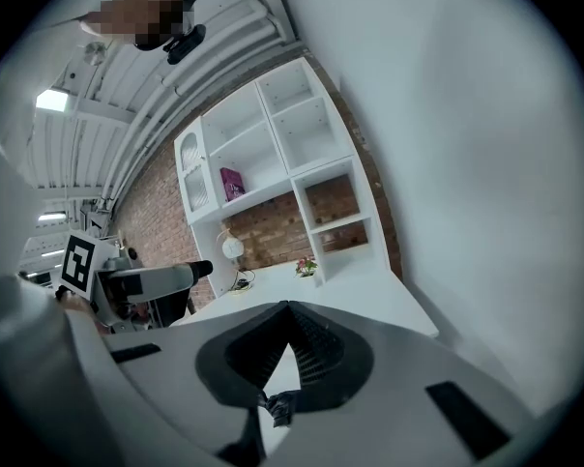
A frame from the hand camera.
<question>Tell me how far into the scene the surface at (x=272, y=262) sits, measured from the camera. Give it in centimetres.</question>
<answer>108.0 centimetres</answer>
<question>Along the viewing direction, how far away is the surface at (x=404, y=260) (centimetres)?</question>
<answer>76.6 centimetres</answer>
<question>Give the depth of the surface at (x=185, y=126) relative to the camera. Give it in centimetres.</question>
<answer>114.3 centimetres</answer>
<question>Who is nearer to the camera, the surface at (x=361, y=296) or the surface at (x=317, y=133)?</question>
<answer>the surface at (x=361, y=296)</answer>
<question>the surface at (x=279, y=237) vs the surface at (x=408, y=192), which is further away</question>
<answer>the surface at (x=279, y=237)</answer>
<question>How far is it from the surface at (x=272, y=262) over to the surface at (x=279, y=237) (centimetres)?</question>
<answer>20.8 centimetres</answer>
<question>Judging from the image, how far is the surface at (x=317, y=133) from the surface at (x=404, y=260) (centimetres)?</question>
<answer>93.5 centimetres</answer>
